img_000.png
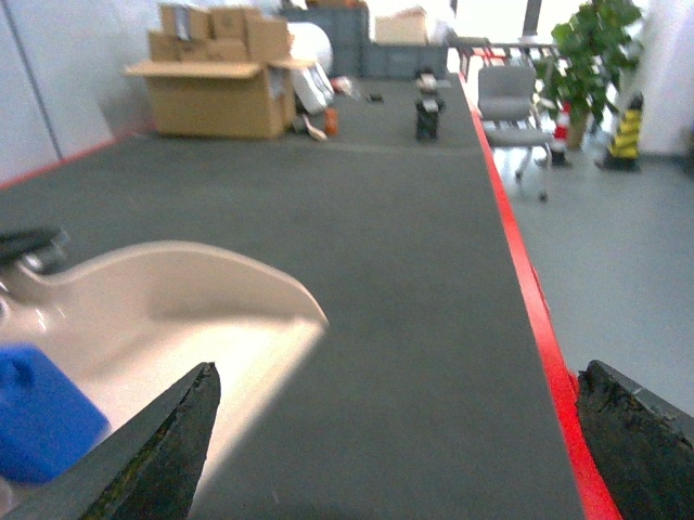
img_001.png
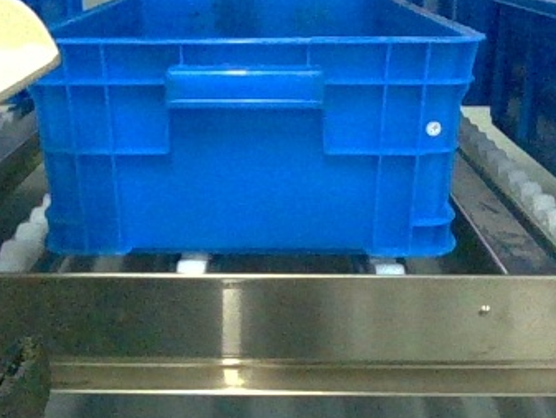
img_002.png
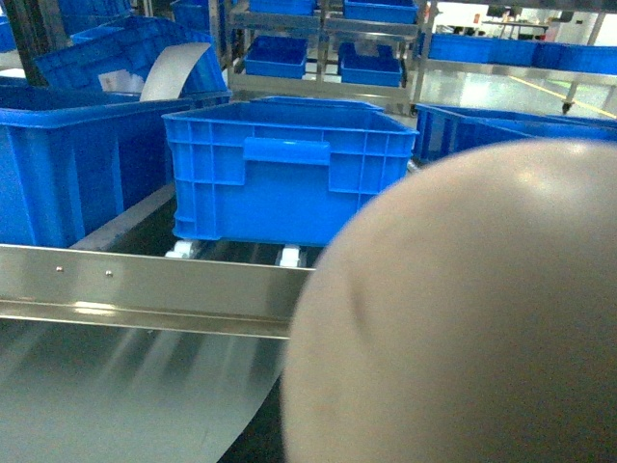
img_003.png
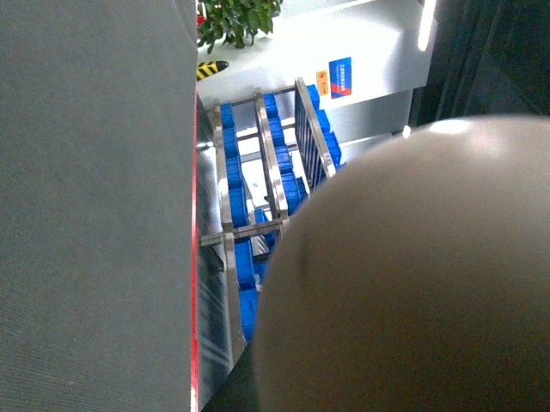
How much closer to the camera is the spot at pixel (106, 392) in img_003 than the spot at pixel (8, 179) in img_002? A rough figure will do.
86 mm

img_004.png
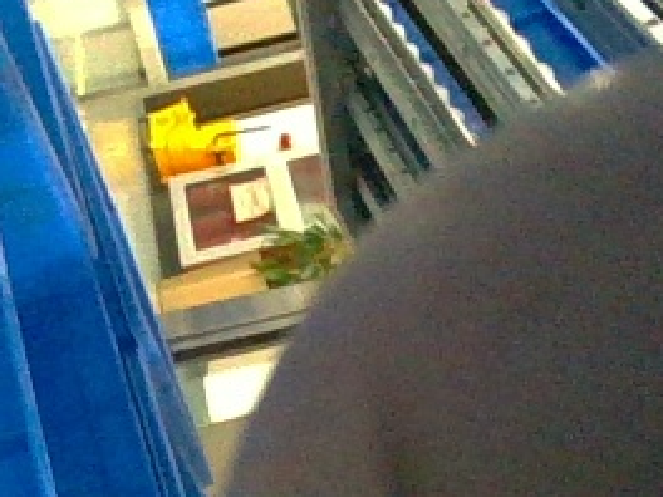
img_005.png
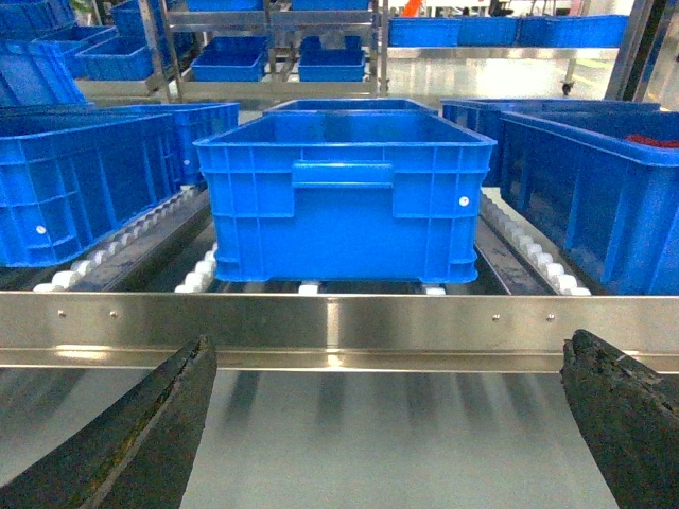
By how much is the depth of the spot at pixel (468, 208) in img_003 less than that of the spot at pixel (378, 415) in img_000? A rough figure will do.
431 mm

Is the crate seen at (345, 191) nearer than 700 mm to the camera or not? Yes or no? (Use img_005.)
yes

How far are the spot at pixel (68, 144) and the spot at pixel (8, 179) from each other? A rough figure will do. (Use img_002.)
73 mm

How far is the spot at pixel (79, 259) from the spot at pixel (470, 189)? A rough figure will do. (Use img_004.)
727 mm

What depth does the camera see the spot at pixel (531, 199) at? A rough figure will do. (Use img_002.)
64 mm

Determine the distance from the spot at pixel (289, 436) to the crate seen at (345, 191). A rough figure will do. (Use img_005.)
483 mm

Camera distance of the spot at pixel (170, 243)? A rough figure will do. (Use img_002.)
597 mm

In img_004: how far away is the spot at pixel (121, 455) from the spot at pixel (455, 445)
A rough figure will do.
668 mm

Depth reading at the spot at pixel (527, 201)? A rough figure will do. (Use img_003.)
64 mm

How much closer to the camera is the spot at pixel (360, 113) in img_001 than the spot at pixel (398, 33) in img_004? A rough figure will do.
563 mm

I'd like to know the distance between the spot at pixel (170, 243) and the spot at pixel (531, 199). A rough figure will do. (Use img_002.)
593 mm

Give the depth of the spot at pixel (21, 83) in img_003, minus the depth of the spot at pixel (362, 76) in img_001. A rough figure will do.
-128 mm

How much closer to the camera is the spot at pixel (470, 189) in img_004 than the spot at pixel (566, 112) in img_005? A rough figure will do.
787 mm

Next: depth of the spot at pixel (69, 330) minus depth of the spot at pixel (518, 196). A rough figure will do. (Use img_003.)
247 mm

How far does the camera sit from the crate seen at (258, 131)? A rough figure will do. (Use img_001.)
471 mm

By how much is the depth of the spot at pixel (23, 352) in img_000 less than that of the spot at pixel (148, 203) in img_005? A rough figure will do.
546 mm

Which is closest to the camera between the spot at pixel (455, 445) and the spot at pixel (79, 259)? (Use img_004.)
the spot at pixel (455, 445)

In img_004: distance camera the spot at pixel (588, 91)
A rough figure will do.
88 mm

